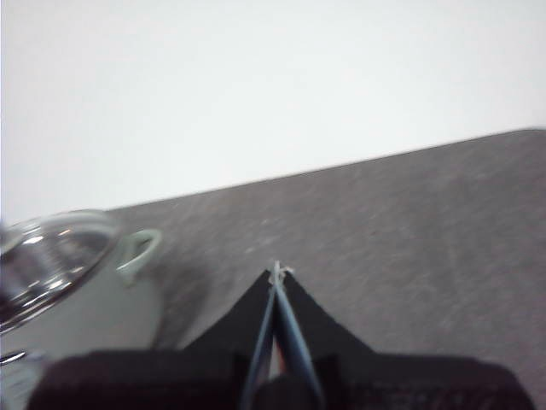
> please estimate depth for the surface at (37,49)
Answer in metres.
approx. 0.710 m
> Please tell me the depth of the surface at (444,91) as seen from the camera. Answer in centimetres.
approx. 70.0 cm
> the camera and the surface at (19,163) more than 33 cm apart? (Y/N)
Y
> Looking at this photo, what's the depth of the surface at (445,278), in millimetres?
approx. 421 mm
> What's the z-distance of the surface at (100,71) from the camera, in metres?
approx. 0.722 m
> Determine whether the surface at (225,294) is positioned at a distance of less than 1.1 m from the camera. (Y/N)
Y
